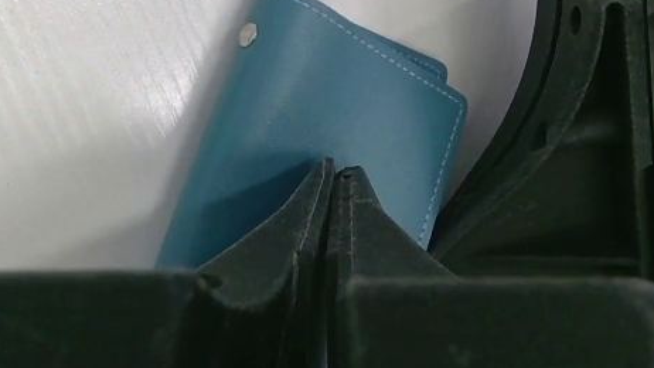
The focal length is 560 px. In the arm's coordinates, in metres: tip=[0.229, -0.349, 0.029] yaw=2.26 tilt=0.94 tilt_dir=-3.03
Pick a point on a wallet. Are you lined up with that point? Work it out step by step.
Wallet: at (317, 132)
Where the gripper would land if lowered vertically: (308, 169)
Error right in the image ~ -0.008 m
Error up in the image ~ 0.014 m
Image right, in the arm's axes = (cos(yaw), sin(yaw)) = (cos(2.26), sin(2.26)) = (-0.636, 0.772)
Image up, in the arm's axes = (-sin(yaw), cos(yaw)) = (-0.772, -0.636)
Move = error right * image right + error up * image up = -0.008 * (-0.636, 0.772) + 0.014 * (-0.772, -0.636) = (-0.006, -0.015) m
Target = tip + move = (0.229, -0.349) + (-0.006, -0.015) = (0.223, -0.364) m
Length of the move = sqrt((-0.006)**2 + (-0.015)**2) = 0.016 m
Lined up (within 0.02 m)? 0.016 < 0.02, so yes
